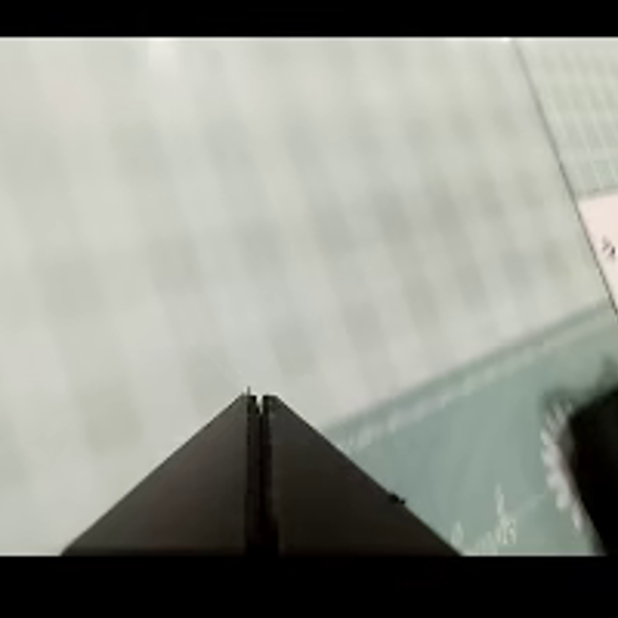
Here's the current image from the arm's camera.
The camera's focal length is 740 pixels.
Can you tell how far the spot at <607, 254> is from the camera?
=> 33.8 in.
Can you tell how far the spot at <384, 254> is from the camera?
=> 24.6 in.
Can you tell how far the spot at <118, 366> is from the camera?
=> 17.7 in.
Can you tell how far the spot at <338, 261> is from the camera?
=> 23.2 in.
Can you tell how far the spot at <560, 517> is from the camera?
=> 26.9 in.
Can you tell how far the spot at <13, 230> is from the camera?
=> 16.9 in.
